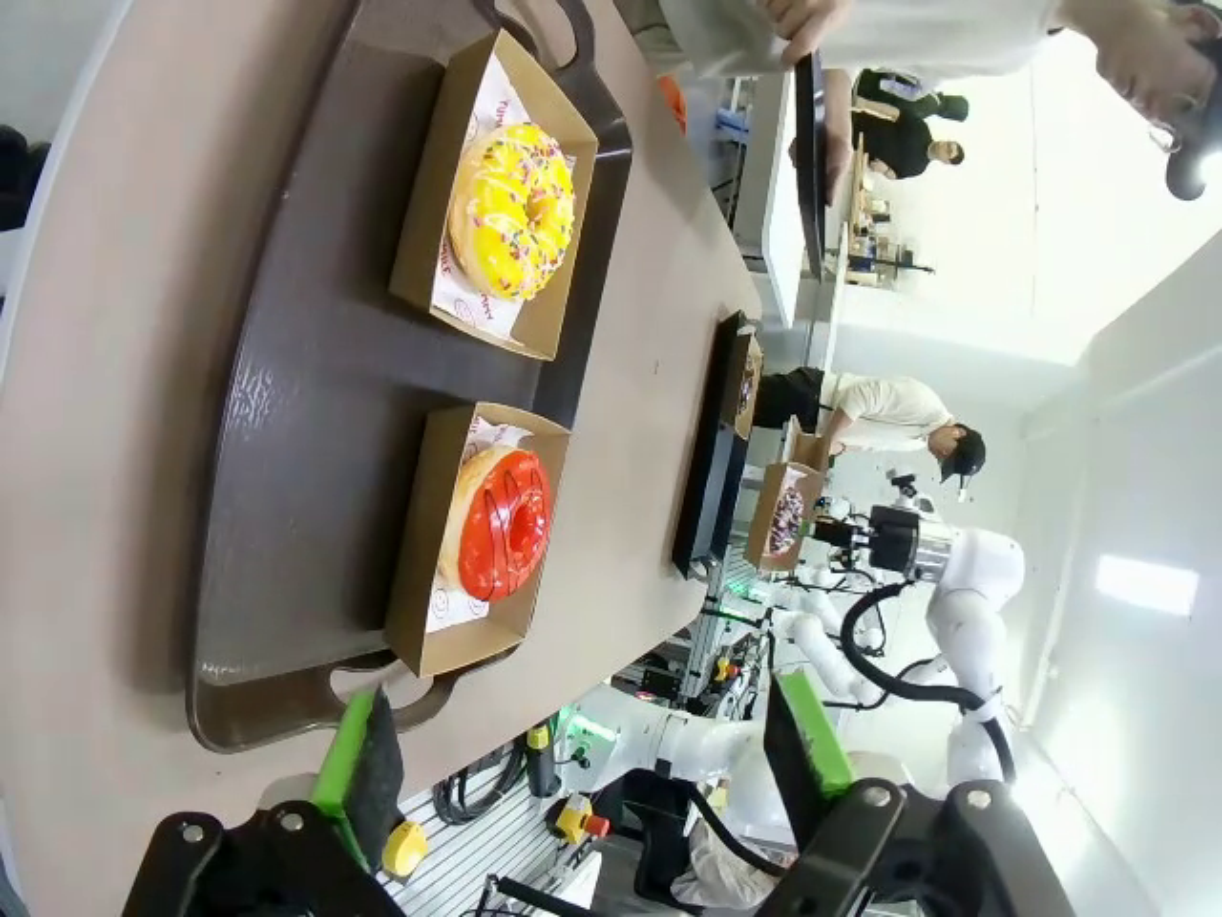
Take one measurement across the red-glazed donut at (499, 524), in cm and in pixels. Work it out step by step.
Real size ~ 9.1 cm
Opposite edges: (480, 599), (517, 449)
Size in the image = sqrt((517 - 480)**2 + (599 - 449)**2) = 154 px
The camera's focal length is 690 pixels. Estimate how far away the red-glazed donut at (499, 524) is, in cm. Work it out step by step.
Depth = focal length * real size / size in the image = 690 * 9.1 / 154 = 40.8 cm
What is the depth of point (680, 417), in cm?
87.9
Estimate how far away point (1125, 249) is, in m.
3.028
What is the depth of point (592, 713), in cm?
112.0
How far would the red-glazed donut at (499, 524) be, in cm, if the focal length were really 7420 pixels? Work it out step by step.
Depth = focal length * real size / size in the image = 7420 * 9.1 / 154 = 438.5 cm
